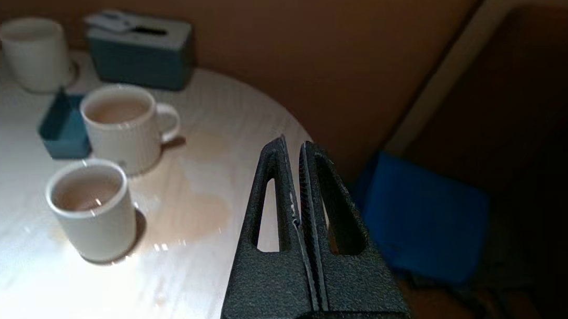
Question: What's the range from the camera to the surface at x=474, y=99, in inches? A rough figure will do. Leave out the unit.
Answer: 27

Question: What depth would a depth sensor at the camera report for the surface at x=96, y=252, in inches? A rough figure will do. Leave out the unit.
Answer: 14

Question: please estimate depth for the puddle at x=186, y=203
(Unit: inches) A rough figure will do. Leave out the unit.
Answer: 18

Question: the depth at the surface at x=169, y=112, in inches? A rough figure will do. Leave out the unit.
Answer: 19

Question: Which lies at a shorter distance from the camera: the surface at x=153, y=114 or the surface at x=517, y=0?
Answer: surface at x=153, y=114

Question: From the camera, how far is the surface at x=299, y=48, in inches? A rough figure will do. Leave out the unit.
Answer: 27

Question: Is the surface at x=291, y=20 out past 50 in from the camera?
Answer: No

